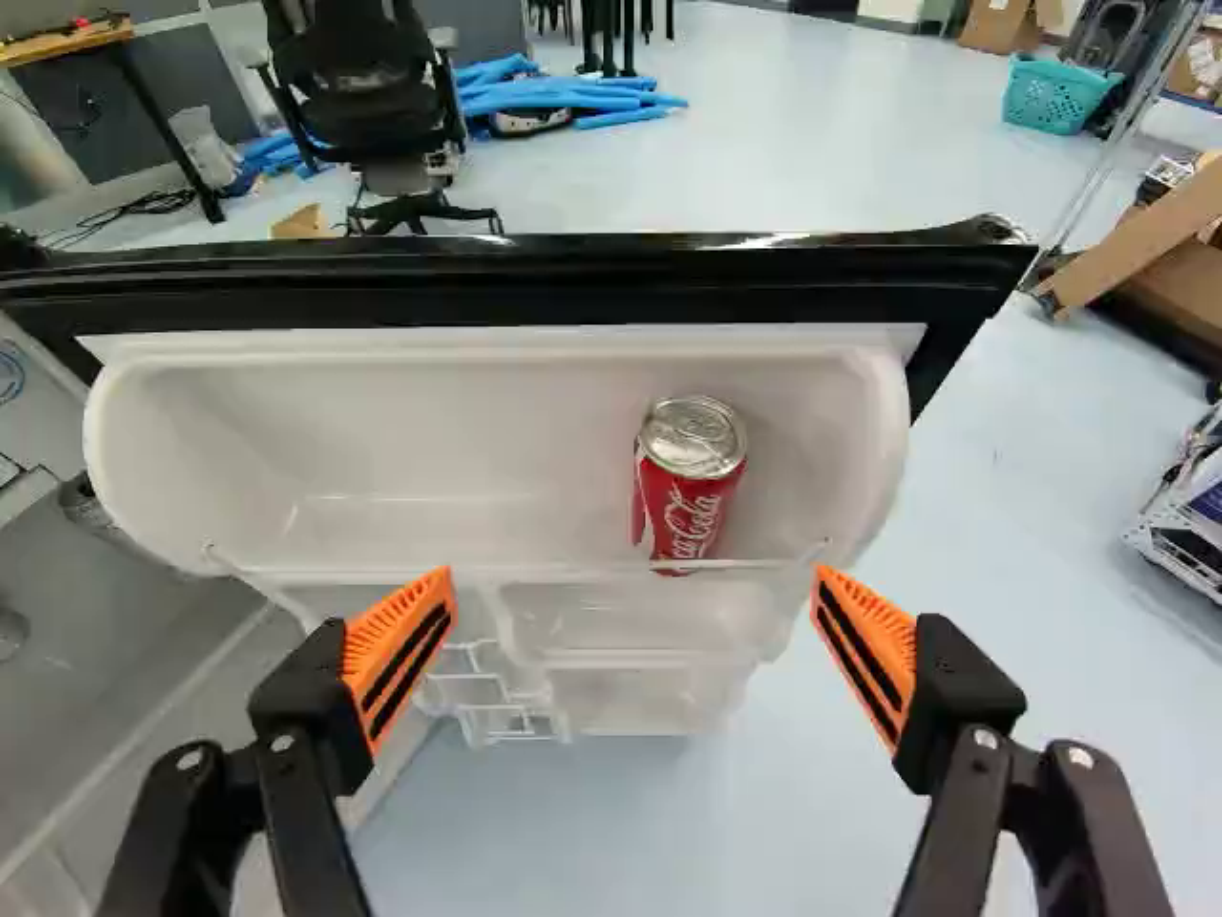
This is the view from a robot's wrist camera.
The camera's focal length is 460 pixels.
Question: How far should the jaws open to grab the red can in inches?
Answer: Around 2.0 inches across.

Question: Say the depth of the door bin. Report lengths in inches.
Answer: Looks like 11.1 inches.

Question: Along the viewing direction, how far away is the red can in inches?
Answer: The red can sits about 8.6 inches away.

